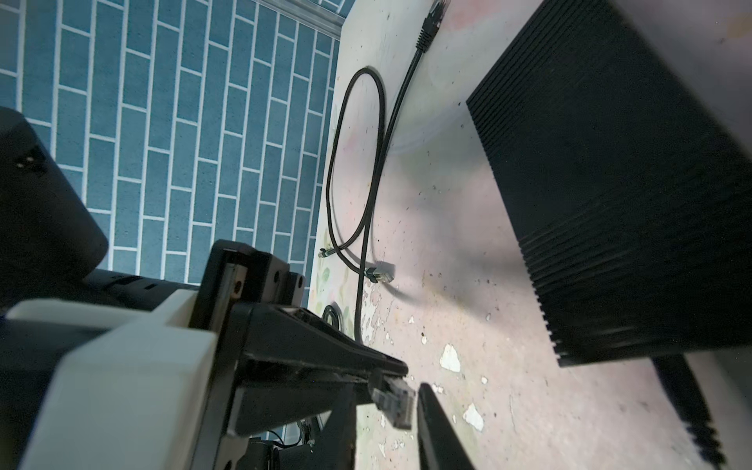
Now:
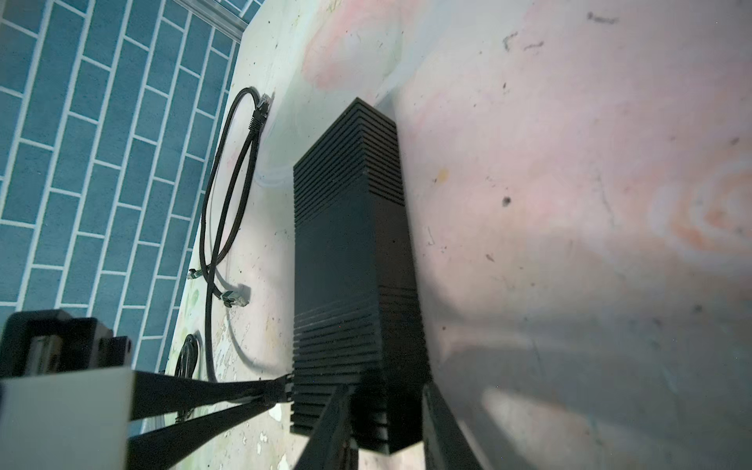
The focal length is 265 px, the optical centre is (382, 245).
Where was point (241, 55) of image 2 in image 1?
[343, 47]
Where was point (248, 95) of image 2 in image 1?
[363, 76]
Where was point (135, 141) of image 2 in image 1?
[267, 147]
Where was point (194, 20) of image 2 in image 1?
[301, 29]
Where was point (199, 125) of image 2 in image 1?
[311, 124]
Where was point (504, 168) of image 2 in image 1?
out of view
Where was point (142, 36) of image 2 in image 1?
[265, 54]
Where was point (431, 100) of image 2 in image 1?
out of view
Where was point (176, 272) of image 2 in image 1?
[303, 257]
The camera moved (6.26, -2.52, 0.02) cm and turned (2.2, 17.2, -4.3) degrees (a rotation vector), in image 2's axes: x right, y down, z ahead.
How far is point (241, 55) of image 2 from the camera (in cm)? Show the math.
In image 1: (343, 47)
Lens distortion: small, but non-square pixels can throw off triangulation
Estimated depth ≈ 51.6 cm
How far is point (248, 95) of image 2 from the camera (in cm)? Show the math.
In image 1: (363, 76)
Lens distortion: small, but non-square pixels can throw off triangulation
Estimated depth ≈ 41.5 cm
